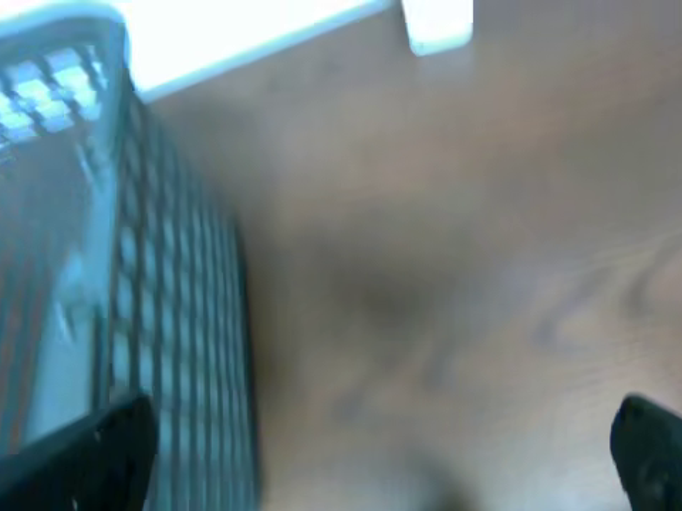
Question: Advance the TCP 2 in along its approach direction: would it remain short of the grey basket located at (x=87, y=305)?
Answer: yes

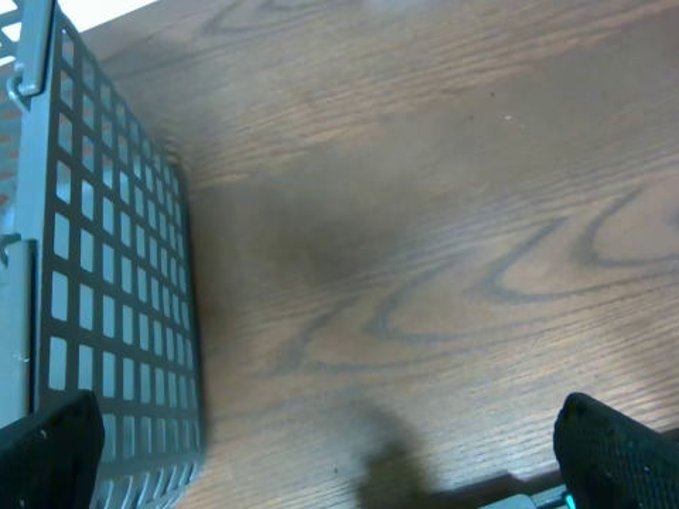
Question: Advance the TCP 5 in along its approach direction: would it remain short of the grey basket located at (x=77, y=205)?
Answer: yes

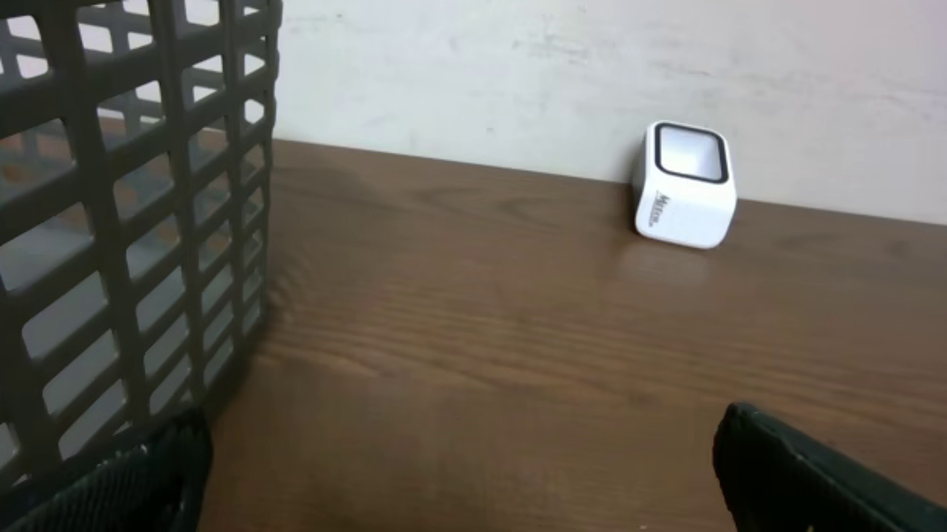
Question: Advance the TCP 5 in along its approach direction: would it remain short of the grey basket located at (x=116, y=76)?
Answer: no

